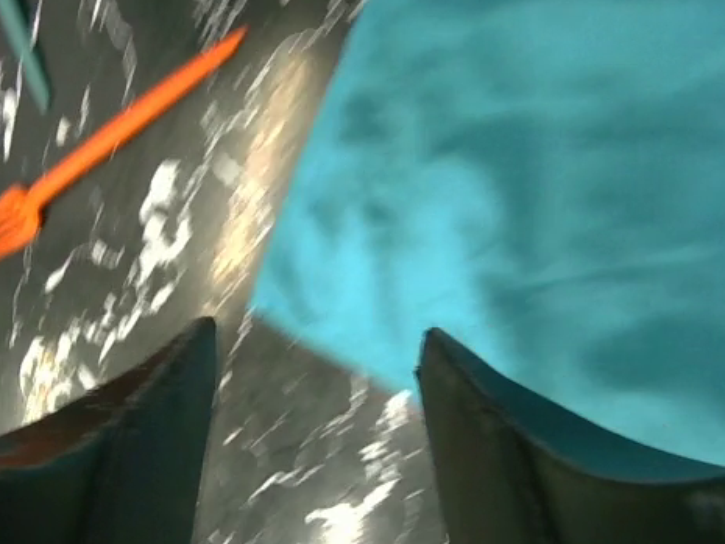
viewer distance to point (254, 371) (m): 0.279
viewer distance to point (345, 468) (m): 0.282
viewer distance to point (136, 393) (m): 0.096
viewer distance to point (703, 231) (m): 0.219
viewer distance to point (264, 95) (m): 0.242
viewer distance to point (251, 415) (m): 0.286
